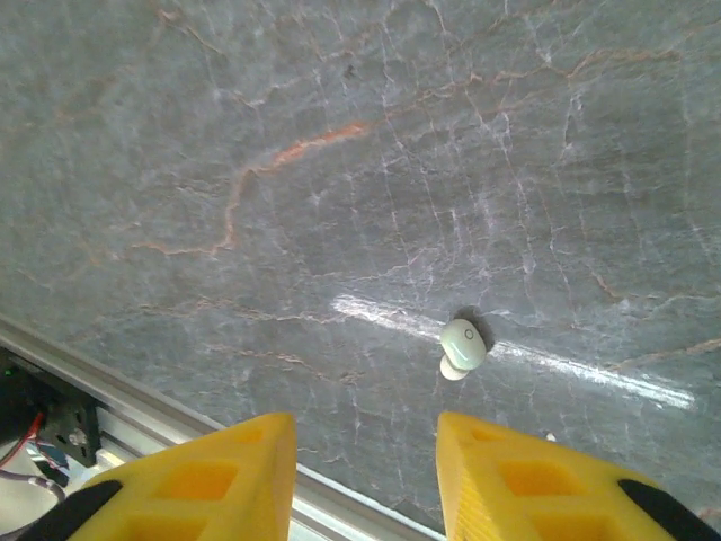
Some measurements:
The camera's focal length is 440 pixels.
<question>What's the 3D distance pixel [397, 133] to pixel [239, 182]?
[A] 0.13 m [B] 0.09 m</question>
<answer>[B]</answer>
<question>What's the 3D distance pixel [430, 62] to pixel [666, 276]?
[A] 0.33 m [B] 0.16 m [C] 0.23 m [D] 0.11 m</question>
<answer>[D]</answer>
<question>What's the 3D distance pixel [550, 291] to pixel [696, 344]?
[A] 0.05 m [B] 0.01 m [C] 0.03 m [D] 0.09 m</question>
<answer>[A]</answer>
<question>Range to pixel [696, 344]?
[A] 0.15 m [B] 0.10 m [C] 0.23 m</question>
<answer>[A]</answer>
<question>Can you tell how far pixel [430, 62] is from the camera?
[A] 0.29 m [B] 0.17 m [C] 0.10 m [D] 0.06 m</question>
<answer>[B]</answer>
<question>Report the depth value at pixel [239, 182].
[A] 0.23 m [B] 0.75 m [C] 0.13 m [D] 0.42 m</question>
<answer>[A]</answer>
<question>Along the viewing direction, how far away is pixel [666, 276]?
[A] 0.15 m [B] 0.08 m</question>
<answer>[A]</answer>
